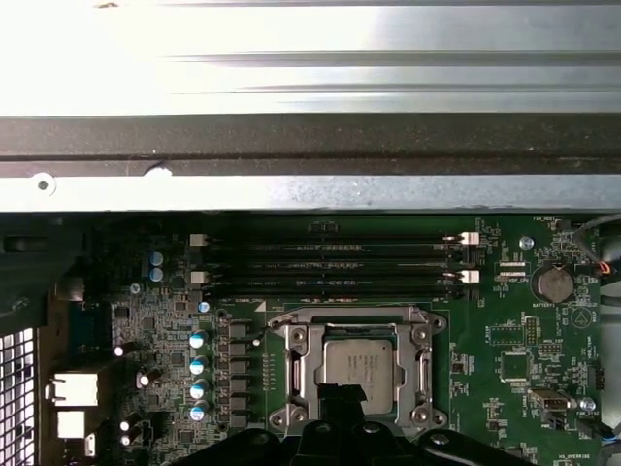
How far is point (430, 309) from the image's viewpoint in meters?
0.22

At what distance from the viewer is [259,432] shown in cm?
10.2

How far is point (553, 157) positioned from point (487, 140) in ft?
0.05

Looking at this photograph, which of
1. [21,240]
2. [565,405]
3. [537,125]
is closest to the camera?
[537,125]

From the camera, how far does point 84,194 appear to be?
0.07 m

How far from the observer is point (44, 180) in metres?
0.07

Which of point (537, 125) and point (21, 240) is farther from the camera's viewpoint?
point (21, 240)

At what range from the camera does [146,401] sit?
22.3 centimetres

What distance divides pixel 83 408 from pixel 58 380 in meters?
0.02

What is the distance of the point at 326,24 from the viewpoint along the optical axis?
9.67 inches

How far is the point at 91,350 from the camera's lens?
219 millimetres

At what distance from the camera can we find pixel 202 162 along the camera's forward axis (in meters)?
0.07

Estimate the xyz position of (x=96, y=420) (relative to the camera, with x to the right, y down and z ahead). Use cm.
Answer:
(-11.5, 9.8, 20.4)

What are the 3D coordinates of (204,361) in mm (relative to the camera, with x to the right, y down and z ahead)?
(-61, 71, 219)

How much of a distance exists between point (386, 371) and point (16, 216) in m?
0.19

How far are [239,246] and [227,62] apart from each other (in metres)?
0.12

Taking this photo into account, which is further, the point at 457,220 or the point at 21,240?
the point at 457,220
